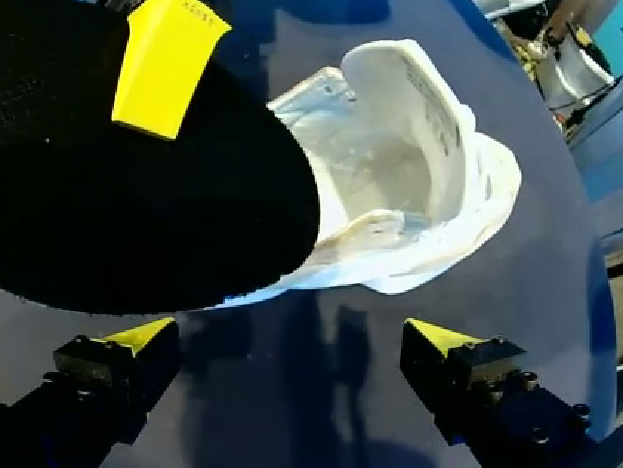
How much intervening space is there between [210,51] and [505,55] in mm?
462

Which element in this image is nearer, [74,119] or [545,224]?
[74,119]

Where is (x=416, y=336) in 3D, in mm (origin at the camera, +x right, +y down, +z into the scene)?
(34, 34, 95)

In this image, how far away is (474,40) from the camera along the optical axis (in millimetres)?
336

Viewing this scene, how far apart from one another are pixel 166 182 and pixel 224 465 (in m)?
0.216

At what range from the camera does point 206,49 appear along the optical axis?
71mm

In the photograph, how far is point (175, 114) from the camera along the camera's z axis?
0.239 feet

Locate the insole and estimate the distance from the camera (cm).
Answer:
[45, 153], 4.6 cm

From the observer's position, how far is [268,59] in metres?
0.277

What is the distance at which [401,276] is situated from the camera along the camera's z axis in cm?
21.0

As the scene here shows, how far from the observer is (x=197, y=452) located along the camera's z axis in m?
0.179

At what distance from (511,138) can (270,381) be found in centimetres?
34.1

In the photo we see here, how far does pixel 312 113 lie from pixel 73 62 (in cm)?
12.2

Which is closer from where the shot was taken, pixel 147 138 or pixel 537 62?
pixel 147 138

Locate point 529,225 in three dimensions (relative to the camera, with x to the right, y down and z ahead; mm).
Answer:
(222, -3, 263)

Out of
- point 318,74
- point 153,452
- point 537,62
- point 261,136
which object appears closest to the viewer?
point 261,136

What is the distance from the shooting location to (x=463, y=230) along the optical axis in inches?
7.30

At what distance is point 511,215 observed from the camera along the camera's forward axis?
0.263m
